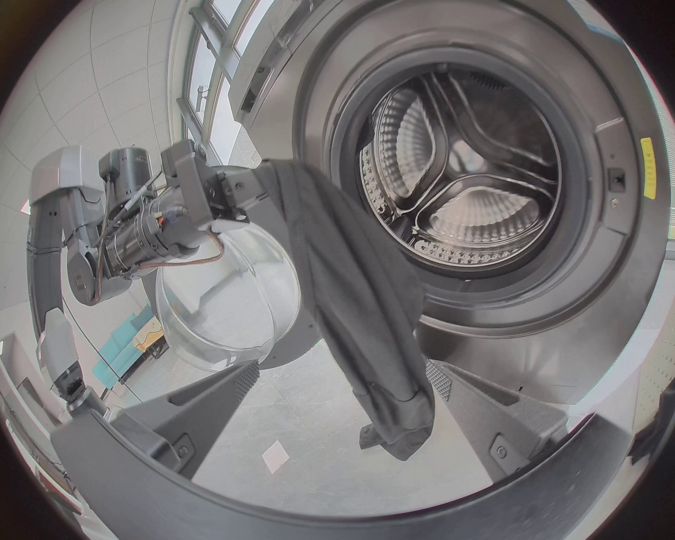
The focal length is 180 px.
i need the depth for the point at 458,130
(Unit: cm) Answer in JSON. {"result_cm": 28.7}
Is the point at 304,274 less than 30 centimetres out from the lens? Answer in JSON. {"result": true}
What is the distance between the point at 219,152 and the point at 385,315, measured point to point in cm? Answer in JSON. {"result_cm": 256.3}
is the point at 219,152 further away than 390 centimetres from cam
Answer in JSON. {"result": false}
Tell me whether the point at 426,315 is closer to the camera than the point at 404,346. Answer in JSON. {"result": false}
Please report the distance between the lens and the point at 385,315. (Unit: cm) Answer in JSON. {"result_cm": 17.8}
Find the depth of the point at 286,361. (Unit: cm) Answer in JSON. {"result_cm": 39.4}
